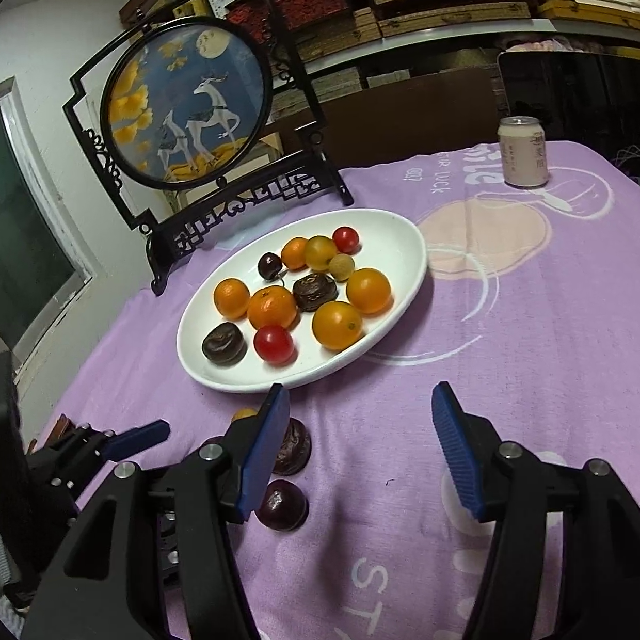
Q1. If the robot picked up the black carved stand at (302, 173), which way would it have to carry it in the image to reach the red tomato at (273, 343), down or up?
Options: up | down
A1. down

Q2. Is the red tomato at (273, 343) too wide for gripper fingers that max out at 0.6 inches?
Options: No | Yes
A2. Yes

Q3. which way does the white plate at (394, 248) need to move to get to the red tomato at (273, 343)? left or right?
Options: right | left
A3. left

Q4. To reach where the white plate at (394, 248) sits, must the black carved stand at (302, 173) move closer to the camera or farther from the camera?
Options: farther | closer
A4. closer

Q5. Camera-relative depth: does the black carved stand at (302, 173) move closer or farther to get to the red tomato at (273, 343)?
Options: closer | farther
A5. closer

